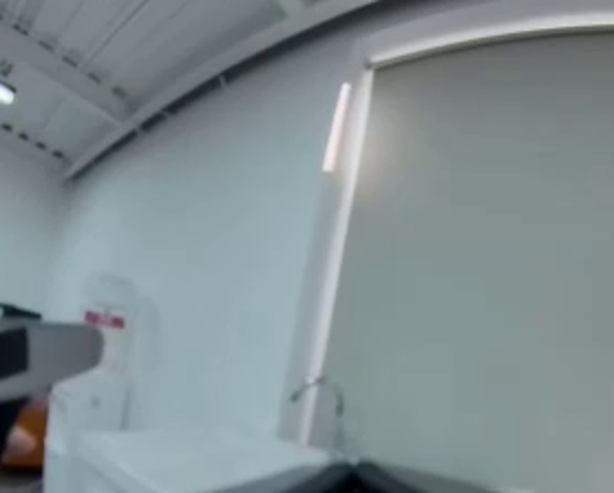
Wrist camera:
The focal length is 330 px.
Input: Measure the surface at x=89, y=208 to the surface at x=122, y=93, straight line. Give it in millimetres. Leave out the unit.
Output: 1032
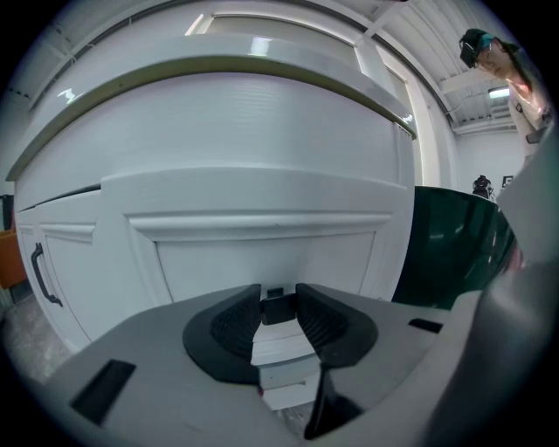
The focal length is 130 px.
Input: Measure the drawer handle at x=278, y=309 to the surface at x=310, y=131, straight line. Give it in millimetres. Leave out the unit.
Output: 148
